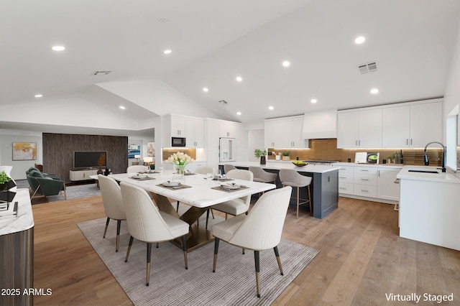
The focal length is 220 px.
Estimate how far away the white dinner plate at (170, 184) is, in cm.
251.4
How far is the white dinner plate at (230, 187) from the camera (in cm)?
239.5
